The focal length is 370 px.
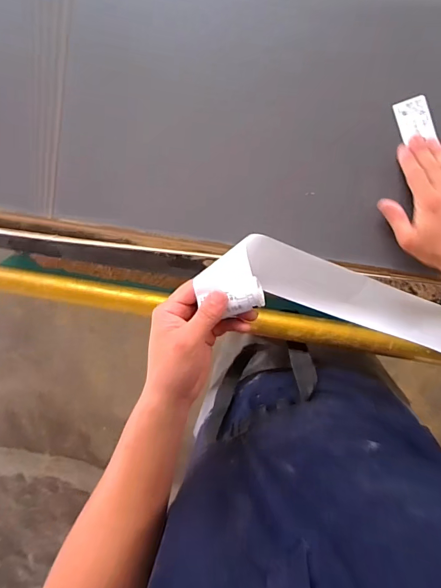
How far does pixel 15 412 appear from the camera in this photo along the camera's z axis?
1664 millimetres

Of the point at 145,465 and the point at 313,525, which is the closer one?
the point at 313,525

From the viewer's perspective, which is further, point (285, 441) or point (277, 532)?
point (285, 441)

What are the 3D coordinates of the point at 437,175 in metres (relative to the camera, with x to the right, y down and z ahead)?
(0.261, -0.144, 0.412)

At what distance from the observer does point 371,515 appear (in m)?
0.258

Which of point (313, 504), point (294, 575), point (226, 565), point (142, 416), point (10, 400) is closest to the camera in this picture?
point (294, 575)

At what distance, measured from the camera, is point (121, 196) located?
553 mm

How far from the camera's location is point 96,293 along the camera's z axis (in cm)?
58.0

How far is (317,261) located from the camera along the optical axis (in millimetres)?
389

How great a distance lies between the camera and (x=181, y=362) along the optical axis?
13.50 inches

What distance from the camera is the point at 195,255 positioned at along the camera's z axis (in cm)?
53.9

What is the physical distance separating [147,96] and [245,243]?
12.34 inches

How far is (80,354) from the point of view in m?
1.647

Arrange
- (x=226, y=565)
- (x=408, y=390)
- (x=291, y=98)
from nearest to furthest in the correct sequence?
(x=226, y=565)
(x=291, y=98)
(x=408, y=390)

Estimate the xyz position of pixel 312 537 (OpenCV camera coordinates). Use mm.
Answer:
(61, 155, 260)

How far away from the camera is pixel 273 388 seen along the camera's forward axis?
531 mm

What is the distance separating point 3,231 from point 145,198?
0.682ft

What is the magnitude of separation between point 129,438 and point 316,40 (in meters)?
0.541

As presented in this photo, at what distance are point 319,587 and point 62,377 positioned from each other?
160.0 cm

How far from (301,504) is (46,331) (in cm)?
150.9

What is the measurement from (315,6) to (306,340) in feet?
1.522

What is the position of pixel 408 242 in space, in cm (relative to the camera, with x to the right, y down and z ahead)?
(22.7, -6.3, 42.4)

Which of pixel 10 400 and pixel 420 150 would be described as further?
pixel 10 400
